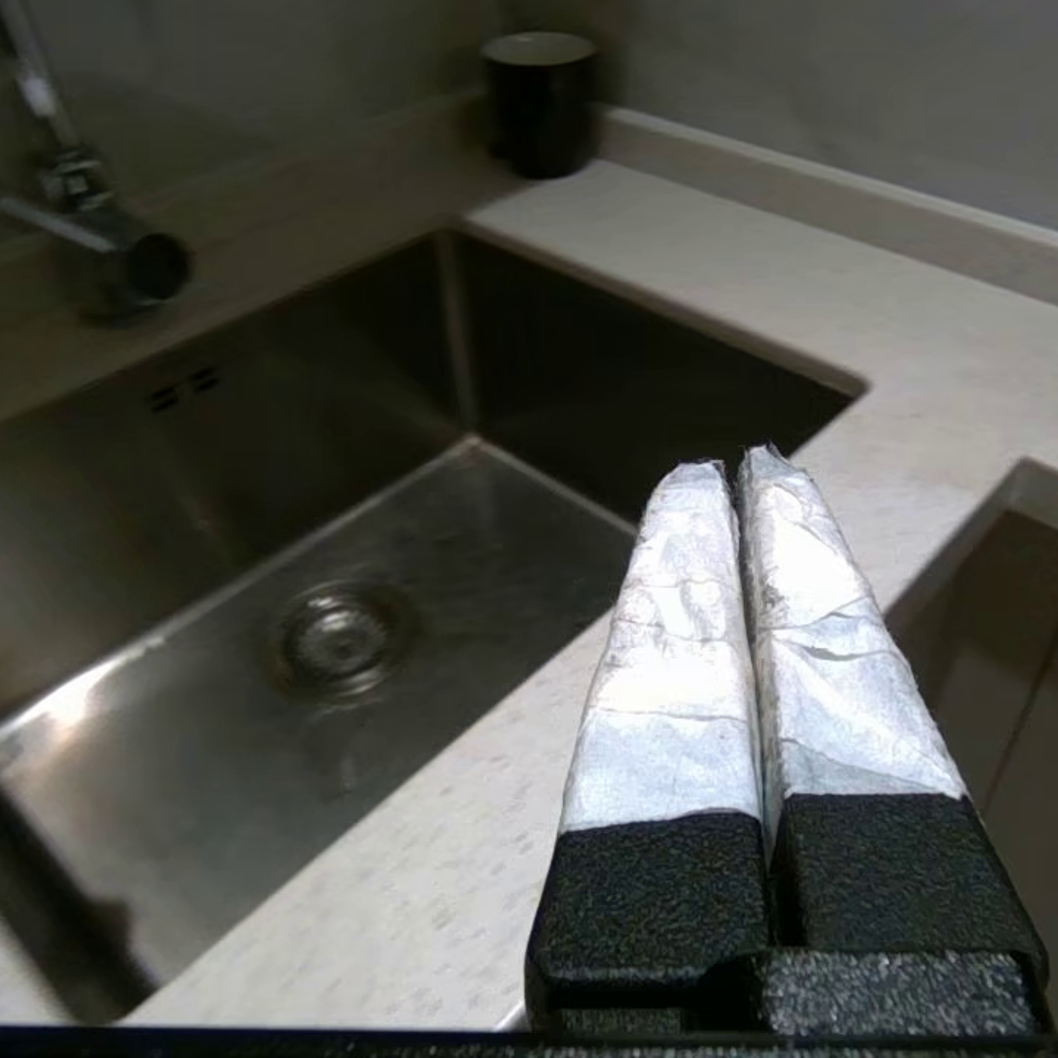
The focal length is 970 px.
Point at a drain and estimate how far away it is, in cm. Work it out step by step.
Position in the image: (346, 619)
Edge pixels: (276, 641), (407, 641)
Size in pixels = 407 - 276 = 131 px
Actual size ~ 9.9 cm
Depth = focal length * actual size / size in pixels = 970 * 9.9 / 131 = 73.3 cm
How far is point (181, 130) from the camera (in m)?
0.690
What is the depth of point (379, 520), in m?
0.833
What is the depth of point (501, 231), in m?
0.748
